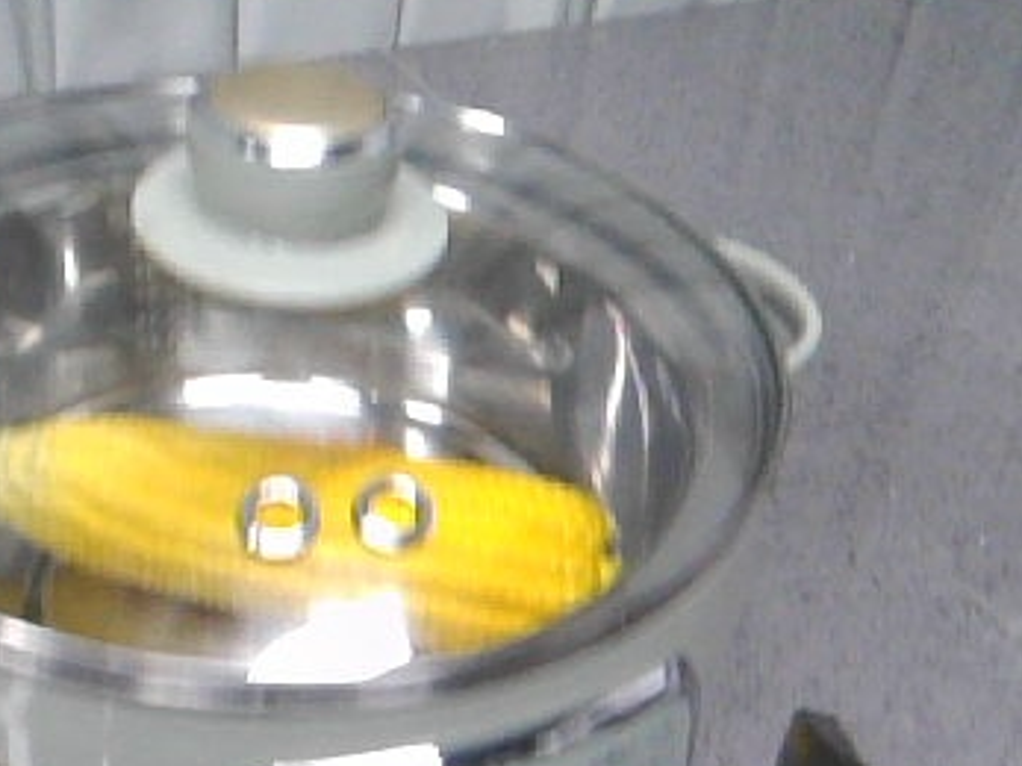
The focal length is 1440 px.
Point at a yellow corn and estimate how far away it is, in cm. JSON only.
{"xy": [142, 499], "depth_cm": 36.3}
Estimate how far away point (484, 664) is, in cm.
26.6
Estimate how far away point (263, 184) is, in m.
0.295
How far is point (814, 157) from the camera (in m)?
0.738
